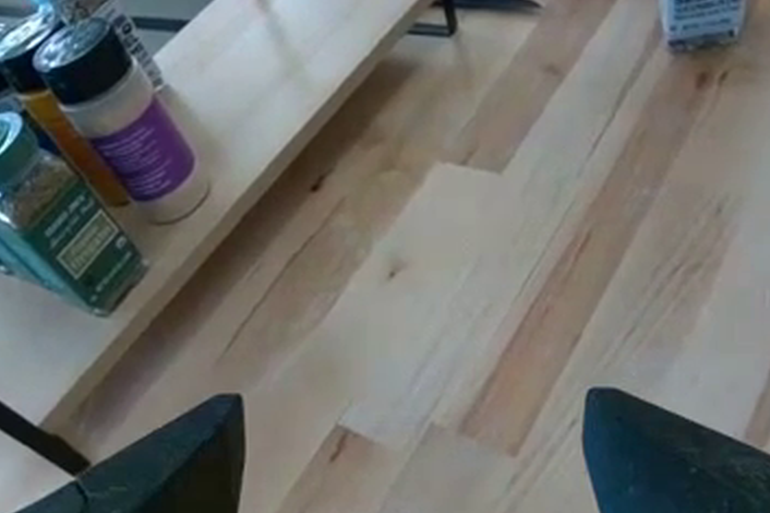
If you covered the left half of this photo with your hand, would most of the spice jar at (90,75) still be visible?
no
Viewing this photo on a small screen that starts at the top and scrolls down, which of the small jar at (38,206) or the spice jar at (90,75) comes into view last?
the small jar
